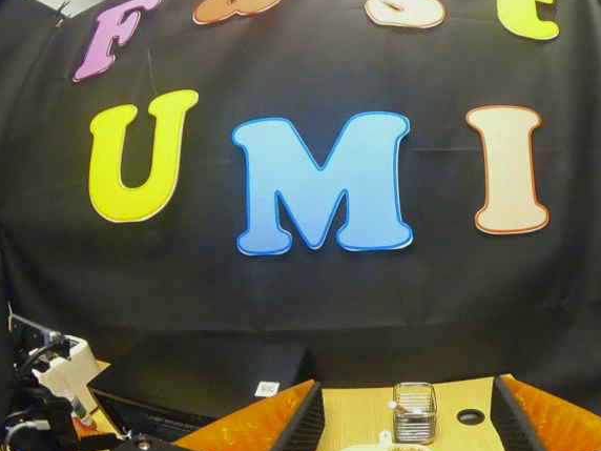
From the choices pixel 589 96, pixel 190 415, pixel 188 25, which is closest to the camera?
pixel 190 415

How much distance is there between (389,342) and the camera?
62.2 centimetres

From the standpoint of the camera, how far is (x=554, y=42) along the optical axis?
0.474 meters

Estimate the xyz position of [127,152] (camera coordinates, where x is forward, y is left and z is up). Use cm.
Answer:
(69.2, 41.7, 18.8)

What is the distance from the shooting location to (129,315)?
725mm

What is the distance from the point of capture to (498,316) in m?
0.566

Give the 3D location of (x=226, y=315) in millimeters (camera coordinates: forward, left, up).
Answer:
(681, 166, -209)

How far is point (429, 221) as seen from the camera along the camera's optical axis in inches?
22.85

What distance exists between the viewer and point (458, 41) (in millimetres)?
532

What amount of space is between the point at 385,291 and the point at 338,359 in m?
0.196

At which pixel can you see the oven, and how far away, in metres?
[200,380], 0.457 metres

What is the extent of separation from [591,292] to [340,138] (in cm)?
63.1

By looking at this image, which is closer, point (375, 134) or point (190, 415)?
point (190, 415)

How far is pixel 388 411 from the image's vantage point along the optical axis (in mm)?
554

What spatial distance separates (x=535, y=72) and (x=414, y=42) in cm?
26.2

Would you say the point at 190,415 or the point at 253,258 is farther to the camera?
the point at 253,258

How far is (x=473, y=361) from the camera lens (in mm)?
589

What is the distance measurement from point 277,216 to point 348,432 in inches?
18.96
